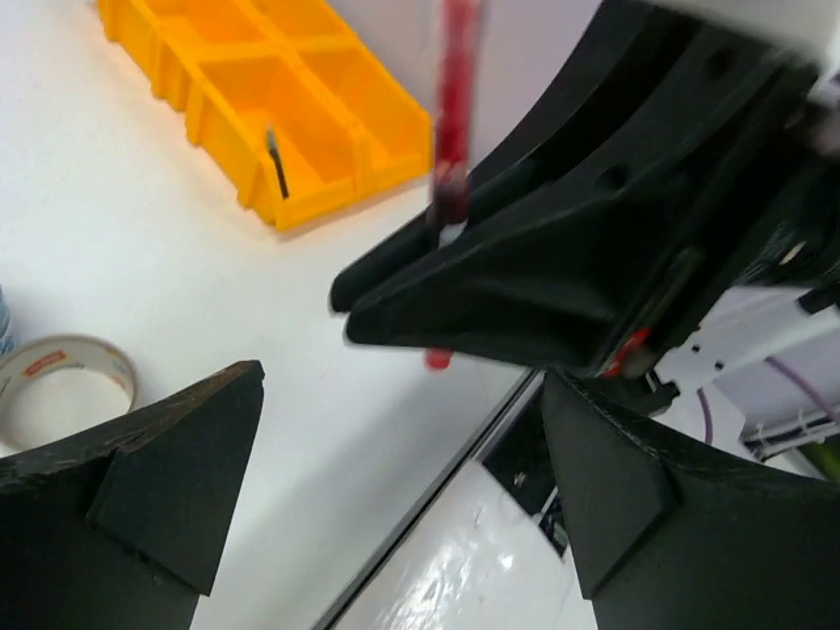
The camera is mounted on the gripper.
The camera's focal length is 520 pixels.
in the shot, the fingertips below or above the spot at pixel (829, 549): above
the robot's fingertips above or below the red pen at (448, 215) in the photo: below
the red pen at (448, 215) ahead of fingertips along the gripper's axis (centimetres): 2.6
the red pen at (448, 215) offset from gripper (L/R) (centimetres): 1.3 right
